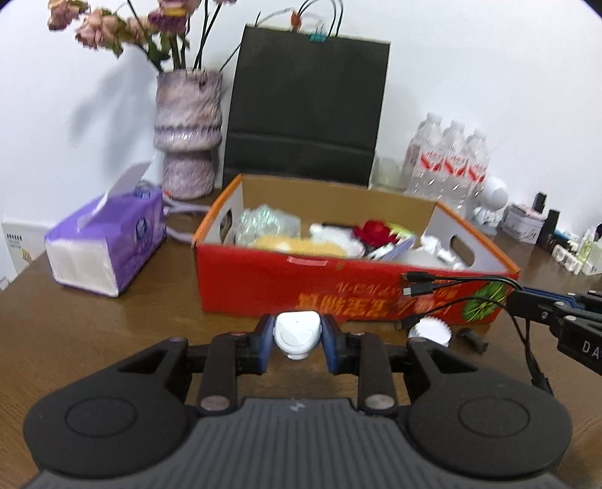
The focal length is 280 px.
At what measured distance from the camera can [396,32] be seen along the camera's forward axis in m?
0.433

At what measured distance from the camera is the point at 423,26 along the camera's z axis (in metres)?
0.416

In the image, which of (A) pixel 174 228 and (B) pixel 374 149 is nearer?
(A) pixel 174 228

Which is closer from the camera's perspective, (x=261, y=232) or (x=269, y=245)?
(x=269, y=245)

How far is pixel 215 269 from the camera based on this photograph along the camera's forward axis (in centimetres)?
22.2

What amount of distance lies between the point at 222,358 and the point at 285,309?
0.165 m

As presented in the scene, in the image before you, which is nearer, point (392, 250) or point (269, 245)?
point (269, 245)

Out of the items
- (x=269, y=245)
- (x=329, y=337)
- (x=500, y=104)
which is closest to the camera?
(x=329, y=337)

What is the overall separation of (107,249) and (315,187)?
309 mm

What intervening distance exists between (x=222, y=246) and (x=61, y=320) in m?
0.190

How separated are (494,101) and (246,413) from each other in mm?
763

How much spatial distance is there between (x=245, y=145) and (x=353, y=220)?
223mm

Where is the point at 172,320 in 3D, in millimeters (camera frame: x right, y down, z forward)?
(-115, 62, 234)

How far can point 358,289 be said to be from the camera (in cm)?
23.5

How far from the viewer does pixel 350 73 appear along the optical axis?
397 millimetres

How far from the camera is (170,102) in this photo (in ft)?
1.306

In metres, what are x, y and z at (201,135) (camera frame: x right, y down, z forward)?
(-0.171, -0.206, 0.446)

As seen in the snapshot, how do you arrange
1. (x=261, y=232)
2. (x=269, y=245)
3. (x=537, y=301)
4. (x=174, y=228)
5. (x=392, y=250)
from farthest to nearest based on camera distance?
(x=174, y=228)
(x=261, y=232)
(x=392, y=250)
(x=269, y=245)
(x=537, y=301)

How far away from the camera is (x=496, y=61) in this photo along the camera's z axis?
16.95 inches

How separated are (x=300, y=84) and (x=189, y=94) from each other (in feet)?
0.620

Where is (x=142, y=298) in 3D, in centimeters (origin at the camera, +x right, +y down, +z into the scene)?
(-15.8, 4.7, 25.1)

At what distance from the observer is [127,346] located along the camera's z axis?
19.7cm

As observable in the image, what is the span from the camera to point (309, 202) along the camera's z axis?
17.27 inches
